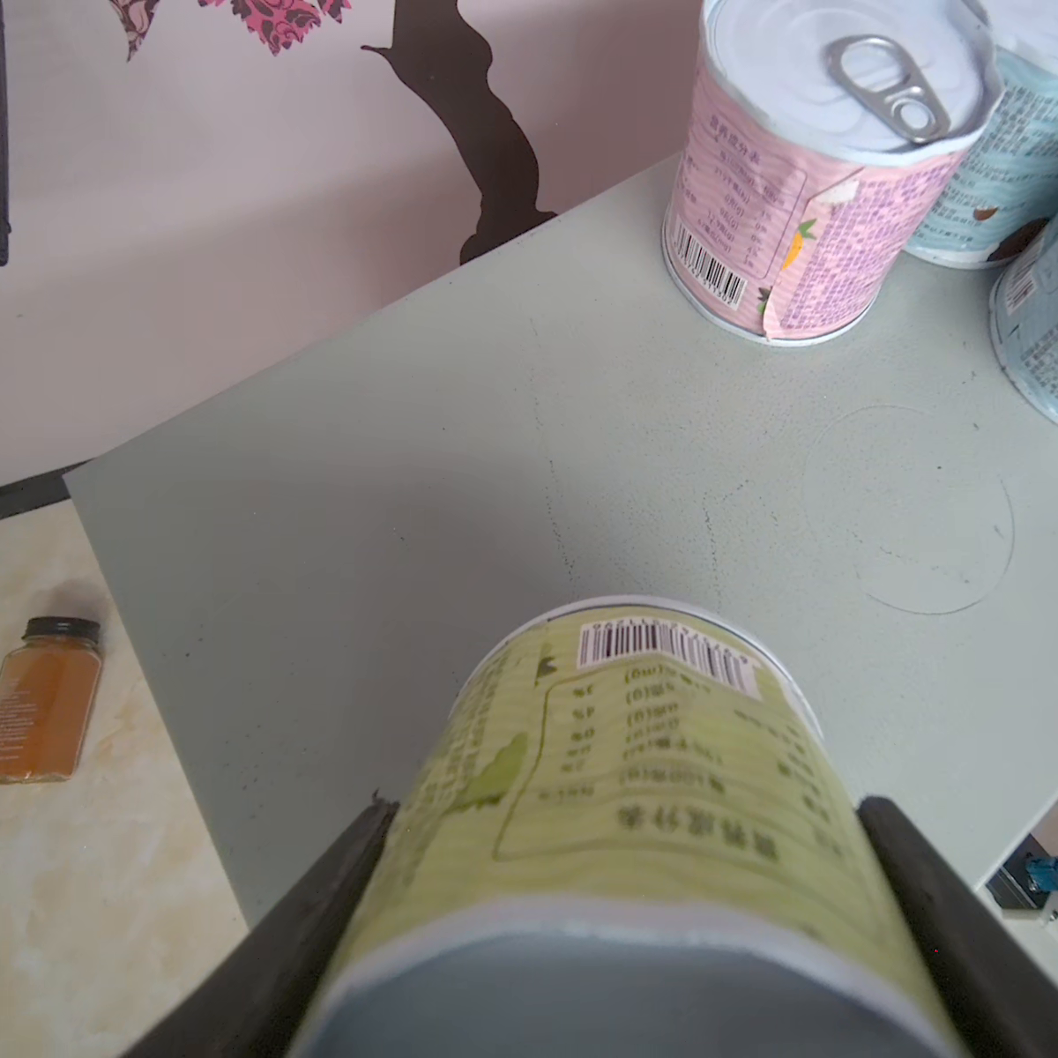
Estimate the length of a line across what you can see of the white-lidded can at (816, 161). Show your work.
Real size ≈ 6.3 cm
Edges: (687, 139), (942, 184)
Size in pixels = sqrt((942 - 687)^2 + (184 - 139)^2) = 259 px
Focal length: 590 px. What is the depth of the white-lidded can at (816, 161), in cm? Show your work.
Distance from the camera = focal length * real size / size in pixels = 590 * 6.3 / 259 = 14.4 cm
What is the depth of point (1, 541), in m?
0.494
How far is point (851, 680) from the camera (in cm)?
14.9
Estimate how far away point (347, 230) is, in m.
0.463
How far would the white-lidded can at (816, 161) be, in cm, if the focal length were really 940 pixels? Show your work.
Distance from the camera = focal length * real size / size in pixels = 940 * 6.3 / 259 = 22.9 cm
